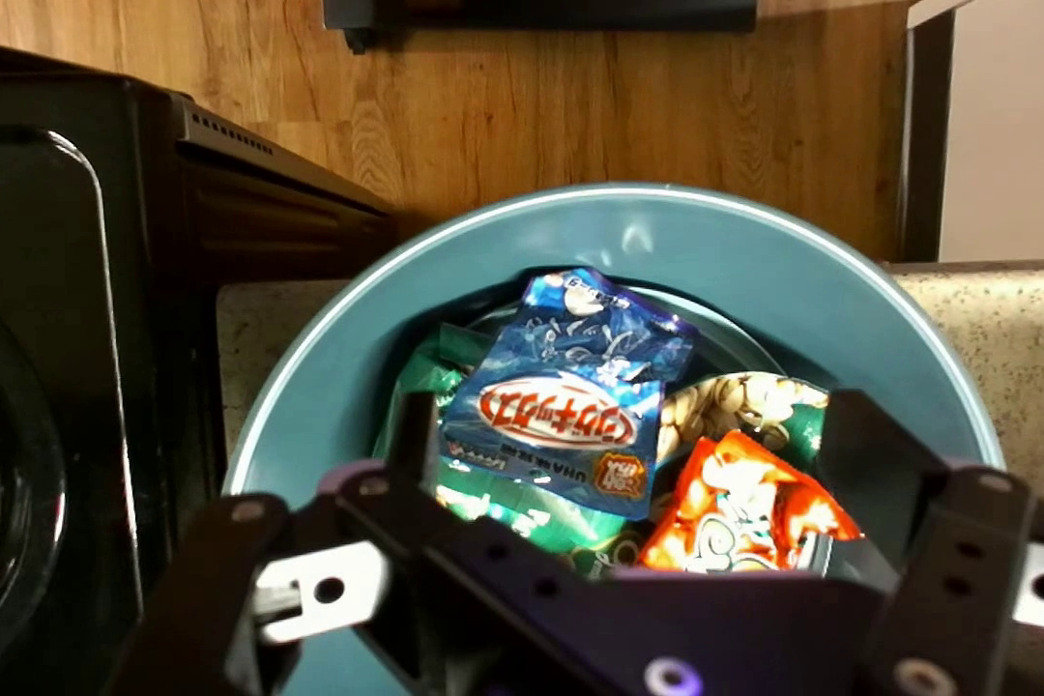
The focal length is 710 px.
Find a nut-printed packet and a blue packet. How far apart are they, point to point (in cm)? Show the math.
Nut-printed packet: pixel (753, 513), depth ≈ 30.6 cm
Blue packet: pixel (551, 419), depth ≈ 29.1 cm
Difference across the image ≈ 9.8 cm
Depth difference = 30.6 - 29.1 = 1.5 cm
Straight-line distance = sqrt(difference across the image^2 + depth difference^2) = sqrt(9.8^2 + 1.5^2) = 9.9 cm
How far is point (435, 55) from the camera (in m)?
1.176
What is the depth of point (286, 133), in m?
1.198
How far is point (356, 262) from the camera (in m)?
0.868
